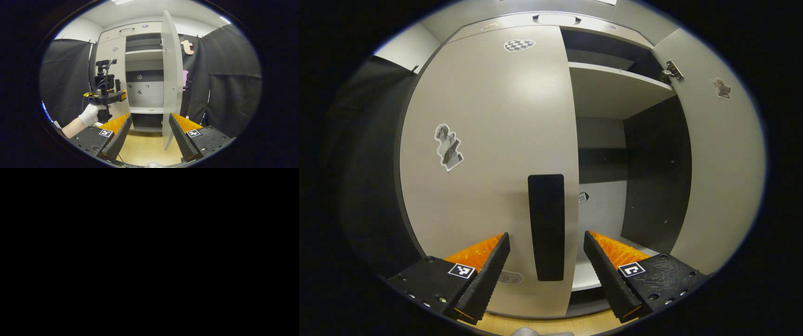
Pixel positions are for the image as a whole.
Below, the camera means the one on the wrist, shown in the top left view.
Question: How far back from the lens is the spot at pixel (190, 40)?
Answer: about 33.5 inches

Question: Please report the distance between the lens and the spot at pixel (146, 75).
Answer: about 31.1 inches

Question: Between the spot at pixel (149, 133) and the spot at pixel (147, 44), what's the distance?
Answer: about 40.6 inches

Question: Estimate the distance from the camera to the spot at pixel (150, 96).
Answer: about 32.8 inches

